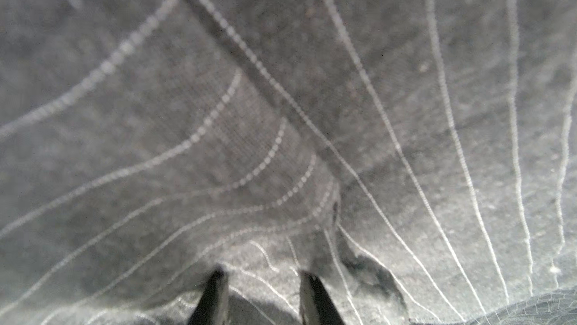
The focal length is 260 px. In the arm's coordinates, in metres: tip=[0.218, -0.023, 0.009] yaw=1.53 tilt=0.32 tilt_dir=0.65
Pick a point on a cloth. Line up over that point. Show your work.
Cloth: at (343, 93)
Where the gripper would land: (261, 286)
Gap right in the image ≈ 0.018 m
Gap up in the image ≈ 0.072 m
Image right, in the arm's axes = (cos(yaw), sin(yaw)) = (cos(1.53), sin(1.53)) = (0.041, 0.999)
Image up, in the arm's axes = (-sin(yaw), cos(yaw)) = (-0.999, 0.041)
Move = gap right · image right + gap up · image up = 0.018 · (0.041, 0.999) + 0.072 · (-0.999, 0.041) = (-0.071, 0.021) m
Goal = tip + move = (0.218, -0.023) + (-0.071, 0.021) = (0.147, -0.002) m
Length of the move = √((-0.071)² + 0.021²) = 0.074 m
Already lined up (within 0.02 m)? 0.074 ≥ 0.02, so no
